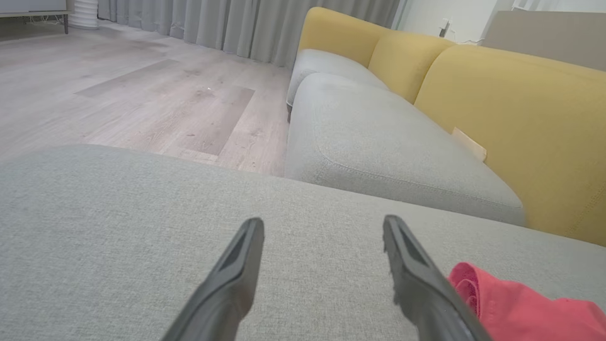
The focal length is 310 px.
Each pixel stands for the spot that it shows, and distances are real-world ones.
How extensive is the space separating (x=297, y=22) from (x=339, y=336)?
3682 mm

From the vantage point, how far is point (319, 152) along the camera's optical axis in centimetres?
68.1

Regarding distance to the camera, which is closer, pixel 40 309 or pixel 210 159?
pixel 40 309

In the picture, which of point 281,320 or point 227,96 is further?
point 227,96

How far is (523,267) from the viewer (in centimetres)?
35.0

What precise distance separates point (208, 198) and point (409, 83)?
63.82 inches

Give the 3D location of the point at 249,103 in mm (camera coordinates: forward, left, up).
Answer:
(2041, 338, 428)

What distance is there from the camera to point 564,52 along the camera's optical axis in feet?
3.732

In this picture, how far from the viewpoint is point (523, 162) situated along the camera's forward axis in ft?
2.653

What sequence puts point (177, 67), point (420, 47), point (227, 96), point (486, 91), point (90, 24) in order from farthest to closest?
point (90, 24)
point (177, 67)
point (227, 96)
point (420, 47)
point (486, 91)

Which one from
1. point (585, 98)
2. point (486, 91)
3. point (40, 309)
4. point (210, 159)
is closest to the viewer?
point (40, 309)

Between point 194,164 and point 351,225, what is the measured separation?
0.758 ft

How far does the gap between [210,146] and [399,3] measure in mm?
3016

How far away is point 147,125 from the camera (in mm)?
1359

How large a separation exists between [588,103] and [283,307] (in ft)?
2.827

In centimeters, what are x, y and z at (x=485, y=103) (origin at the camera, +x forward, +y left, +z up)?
(104.4, -63.1, 23.2)

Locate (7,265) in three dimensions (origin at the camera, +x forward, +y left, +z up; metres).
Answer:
(0.214, 0.209, -0.067)

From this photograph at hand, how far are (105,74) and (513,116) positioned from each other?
200.8 cm

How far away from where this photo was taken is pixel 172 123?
1.449 metres

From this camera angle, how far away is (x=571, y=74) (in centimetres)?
78.1

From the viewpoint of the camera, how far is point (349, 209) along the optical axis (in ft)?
1.291

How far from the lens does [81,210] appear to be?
0.927 feet

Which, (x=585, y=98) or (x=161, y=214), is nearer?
(x=161, y=214)
